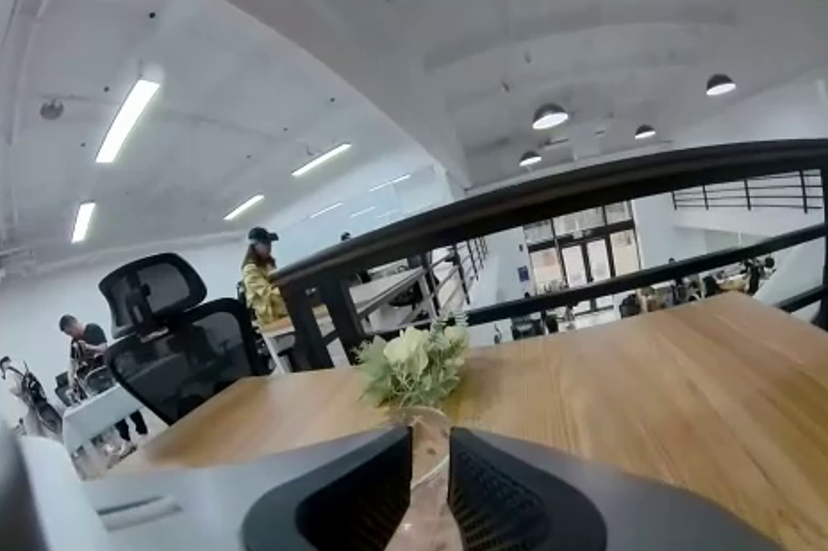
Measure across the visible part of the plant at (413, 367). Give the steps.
True span ≈ 15.4 cm
Edge pixels: (368, 379), (465, 355)
Span in pixels = √((465 - 368)² + (379 - 355)²) = 100 px
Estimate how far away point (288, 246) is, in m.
5.814
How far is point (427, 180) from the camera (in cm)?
507.5
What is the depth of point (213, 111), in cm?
262.9
